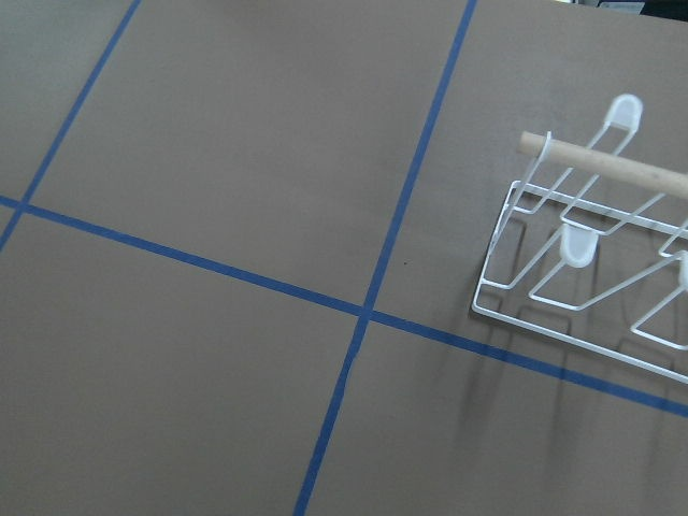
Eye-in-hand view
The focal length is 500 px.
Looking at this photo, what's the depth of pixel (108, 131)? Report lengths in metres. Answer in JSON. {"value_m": 0.557}
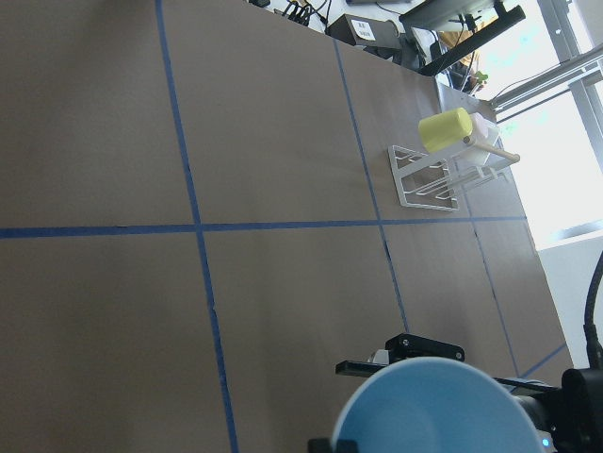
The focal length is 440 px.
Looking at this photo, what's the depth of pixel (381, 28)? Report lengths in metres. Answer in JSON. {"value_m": 1.158}
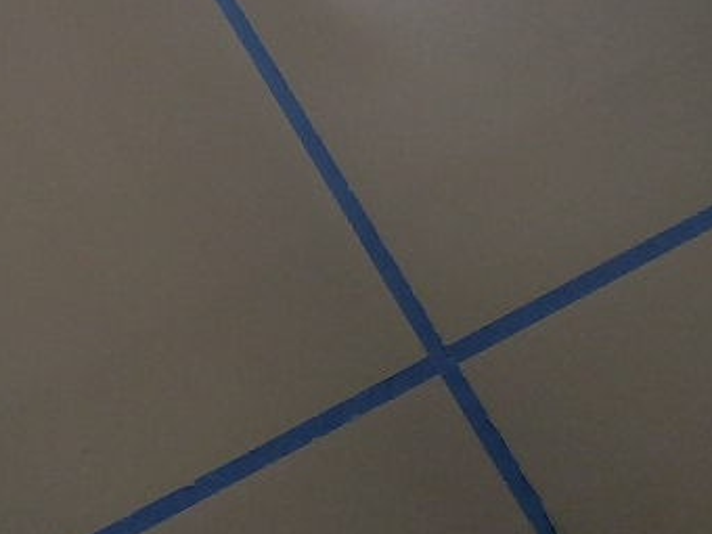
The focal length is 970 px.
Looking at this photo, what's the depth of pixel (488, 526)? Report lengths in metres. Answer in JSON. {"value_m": 0.452}
